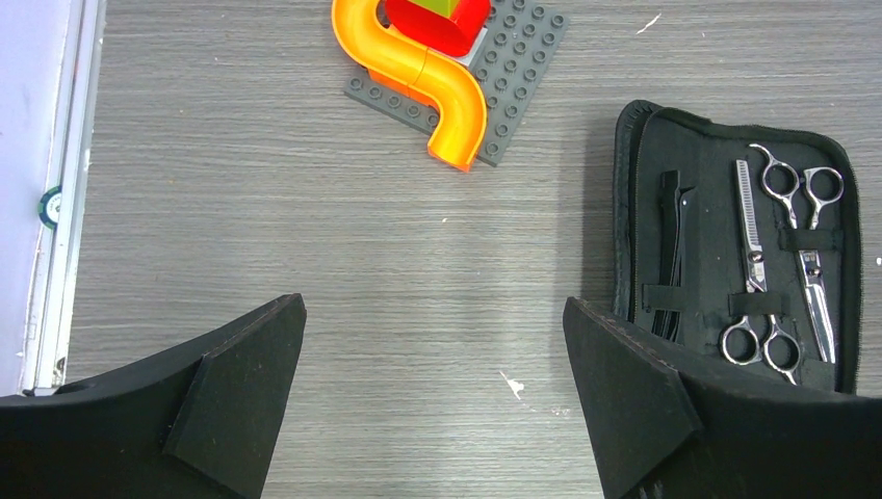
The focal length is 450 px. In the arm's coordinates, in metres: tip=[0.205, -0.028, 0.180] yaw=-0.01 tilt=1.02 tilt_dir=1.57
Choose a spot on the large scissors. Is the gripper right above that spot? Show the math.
Large scissors: pixel (806, 257)
Going straight down, the gripper lands at: (438, 312)
Error right in the image ≈ 0.257 m
Error up in the image ≈ 0.038 m
Image right, in the arm's axes = (cos(yaw), sin(yaw)) = (cos(-0.01), sin(-0.01)) = (1.000, -0.010)
Image up, in the arm's axes = (-sin(yaw), cos(yaw)) = (0.010, 1.000)
Move = error right × image right + error up × image up = 0.257 × (1.000, -0.010) + 0.038 × (0.010, 1.000) = (0.257, 0.035) m
New position = tip + move = (0.205, -0.028) + (0.257, 0.035) = (0.462, 0.007) m
Distance to move = √(0.257² + 0.035²) = 0.259 m
Lined up (within 0.02 m)? 0.259 ≥ 0.02, so no
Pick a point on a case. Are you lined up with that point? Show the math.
Case: pixel (684, 298)
Going straight down, the gripper lands at: (438, 312)
Error right in the image ≈ 0.159 m
Error up in the image ≈ 0.008 m
Image right, in the arm's axes = (cos(yaw), sin(yaw)) = (cos(-0.01), sin(-0.01)) = (1.000, -0.010)
Image up, in the arm's axes = (-sin(yaw), cos(yaw)) = (0.010, 1.000)
Move = error right × image right + error up × image up = 0.159 × (1.000, -0.010) + 0.008 × (0.010, 1.000) = (0.159, 0.006) m
New position = tip + move = (0.205, -0.028) + (0.159, 0.006) = (0.364, -0.022) m
Distance to move = √(0.159² + 0.006²) = 0.159 m
Lined up (within 0.02 m)? 0.159 ≥ 0.02, so no
